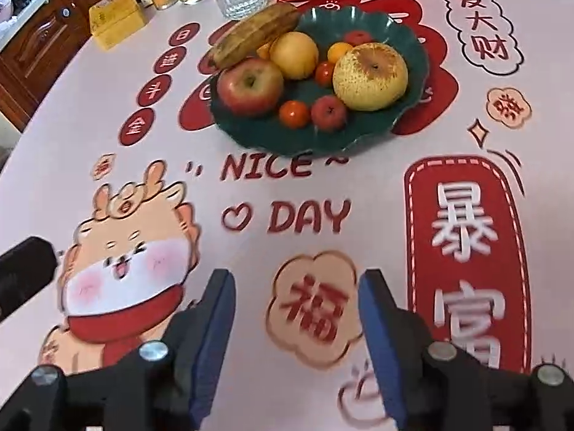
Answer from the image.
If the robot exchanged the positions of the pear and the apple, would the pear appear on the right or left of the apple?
left
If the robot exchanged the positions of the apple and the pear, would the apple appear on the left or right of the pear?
right
